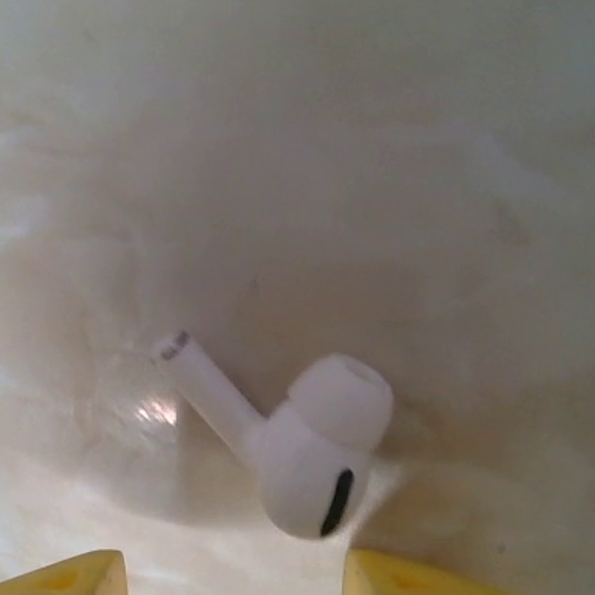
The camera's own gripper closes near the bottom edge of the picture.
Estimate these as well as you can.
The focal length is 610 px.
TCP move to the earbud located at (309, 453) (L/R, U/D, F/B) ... right by 0.4 inches; up by 1.0 inches; back by 0.1 inches
